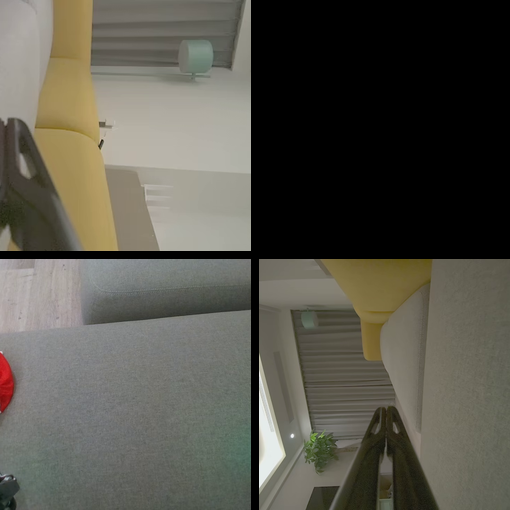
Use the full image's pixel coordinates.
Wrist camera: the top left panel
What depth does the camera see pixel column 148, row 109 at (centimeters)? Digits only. 295
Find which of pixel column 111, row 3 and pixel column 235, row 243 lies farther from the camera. pixel column 111, row 3
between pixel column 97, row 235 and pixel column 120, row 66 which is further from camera pixel column 120, row 66
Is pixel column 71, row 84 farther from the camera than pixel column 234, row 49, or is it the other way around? pixel column 234, row 49
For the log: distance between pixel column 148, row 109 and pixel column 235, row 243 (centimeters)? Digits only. 114
